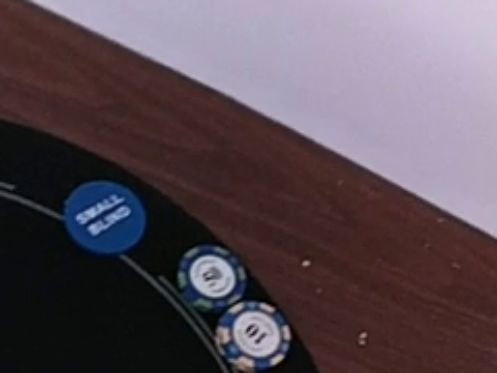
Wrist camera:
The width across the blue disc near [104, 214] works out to 4.8 centimetres.
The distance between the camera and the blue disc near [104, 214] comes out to 40.4 centimetres.
